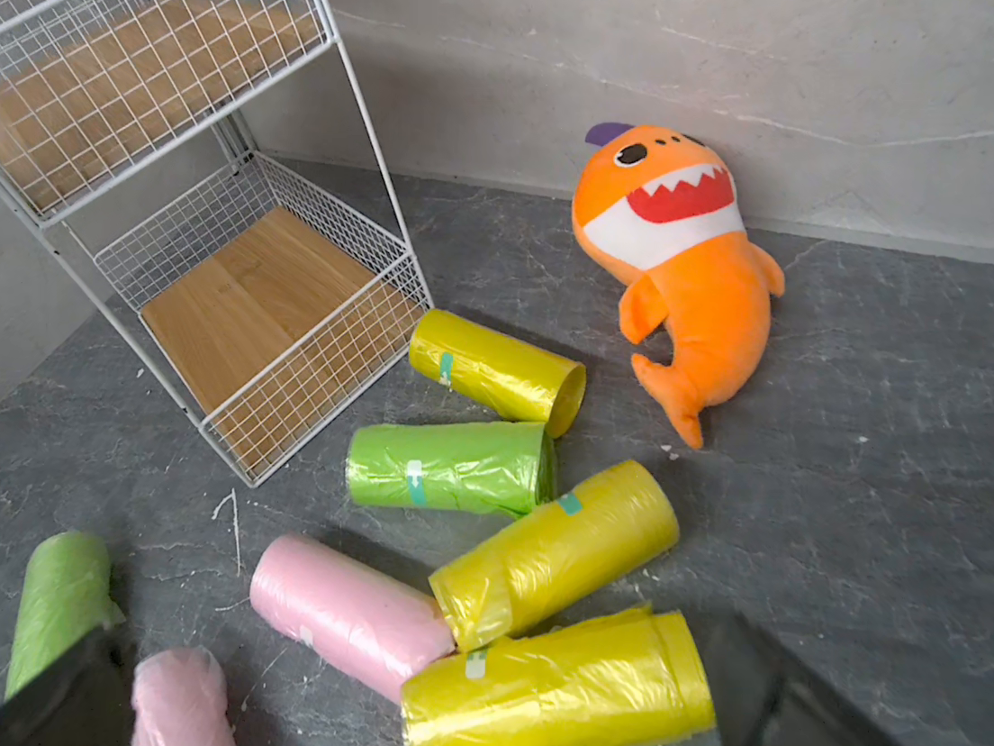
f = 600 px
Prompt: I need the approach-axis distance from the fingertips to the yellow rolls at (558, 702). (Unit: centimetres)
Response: 11.3 centimetres

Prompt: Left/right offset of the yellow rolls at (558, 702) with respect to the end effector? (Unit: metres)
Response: 0.055 metres right

